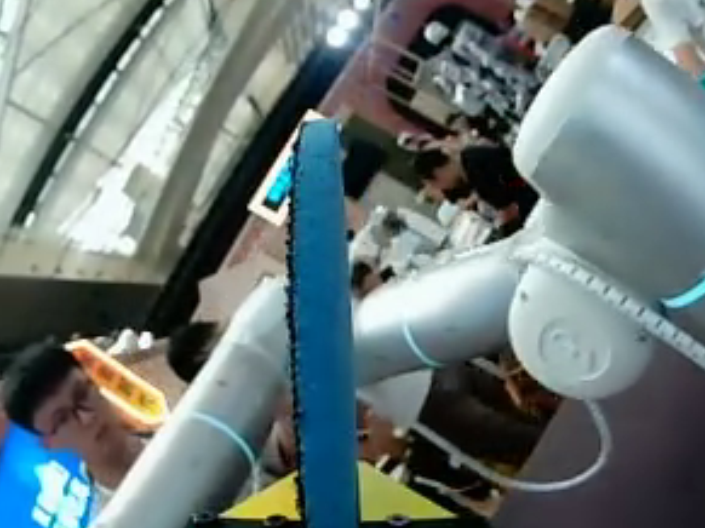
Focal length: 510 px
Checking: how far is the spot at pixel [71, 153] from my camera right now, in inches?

I'd say 202.6 in.

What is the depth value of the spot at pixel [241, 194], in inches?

I'd estimate 291.9 in.

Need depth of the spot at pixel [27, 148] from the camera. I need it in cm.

Roughly 455.3 cm from the viewpoint.

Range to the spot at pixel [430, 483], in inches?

It's about 97.4 in away.

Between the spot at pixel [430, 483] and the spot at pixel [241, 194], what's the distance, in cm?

I'd say 577.6 cm.

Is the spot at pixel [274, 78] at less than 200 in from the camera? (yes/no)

No.

